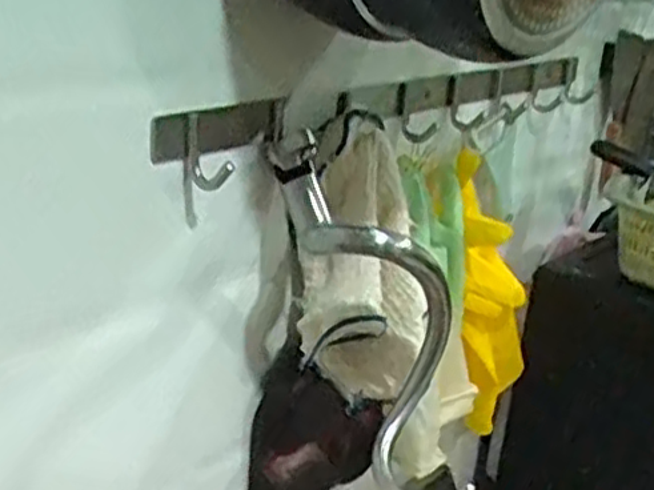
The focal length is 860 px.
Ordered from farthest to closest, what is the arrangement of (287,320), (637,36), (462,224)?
(637,36)
(462,224)
(287,320)

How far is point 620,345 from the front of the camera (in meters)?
0.929

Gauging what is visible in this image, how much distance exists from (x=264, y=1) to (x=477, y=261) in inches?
13.44

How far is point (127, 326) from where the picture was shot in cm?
56.2

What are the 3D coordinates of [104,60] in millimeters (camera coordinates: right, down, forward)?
(-127, -106, 490)

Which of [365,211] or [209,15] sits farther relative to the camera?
[365,211]

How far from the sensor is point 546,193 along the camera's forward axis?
1046 millimetres

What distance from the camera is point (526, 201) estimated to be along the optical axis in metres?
1.002

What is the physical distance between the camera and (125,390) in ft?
1.908

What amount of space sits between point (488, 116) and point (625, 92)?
1.874 ft

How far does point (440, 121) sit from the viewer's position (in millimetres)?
752

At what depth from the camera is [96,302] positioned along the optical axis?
0.534 m

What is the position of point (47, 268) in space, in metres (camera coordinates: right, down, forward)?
(-0.164, 0.014, 0.502)

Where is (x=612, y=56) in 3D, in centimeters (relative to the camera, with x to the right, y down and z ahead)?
(37.5, -24.8, 112.5)

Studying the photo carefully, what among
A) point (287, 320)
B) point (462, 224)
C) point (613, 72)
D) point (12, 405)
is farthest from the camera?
point (613, 72)

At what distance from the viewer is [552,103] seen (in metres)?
0.942

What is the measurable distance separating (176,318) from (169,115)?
14.7 centimetres

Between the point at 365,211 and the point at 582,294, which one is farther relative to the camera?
the point at 582,294

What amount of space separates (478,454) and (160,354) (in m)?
0.619

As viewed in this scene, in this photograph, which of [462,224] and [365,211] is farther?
[462,224]

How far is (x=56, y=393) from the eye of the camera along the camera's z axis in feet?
1.757

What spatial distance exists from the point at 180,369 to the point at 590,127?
28.07 inches

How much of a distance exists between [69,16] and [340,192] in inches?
10.34
